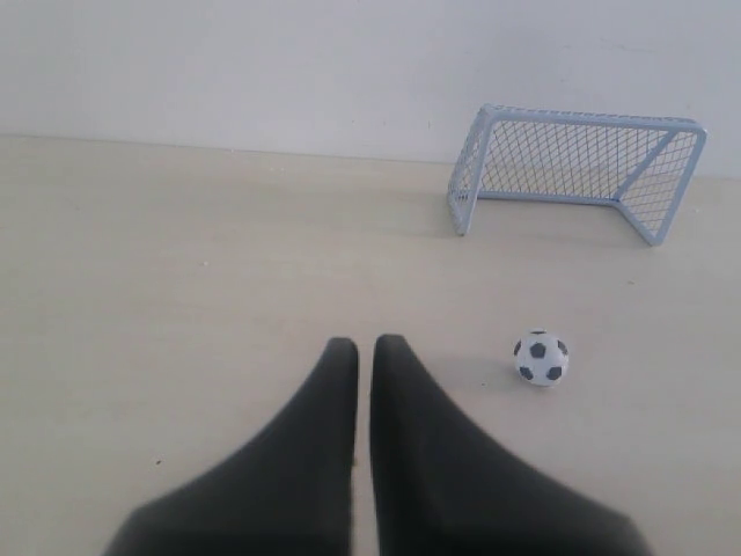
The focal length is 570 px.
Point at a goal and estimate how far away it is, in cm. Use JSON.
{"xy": [579, 173], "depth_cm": 65.1}
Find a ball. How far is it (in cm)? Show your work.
Pixel: (541, 358)
Edges: (541, 330), (541, 386)
Size in the image = 386 − 330 = 56 px
True size ≈ 3.7 cm
Distance from the camera = focal length × true size ÷ size in the image = 570 × 3.7 ÷ 56 = 37.7 cm
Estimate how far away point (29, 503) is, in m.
0.298
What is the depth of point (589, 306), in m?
0.472
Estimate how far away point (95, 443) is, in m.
0.330
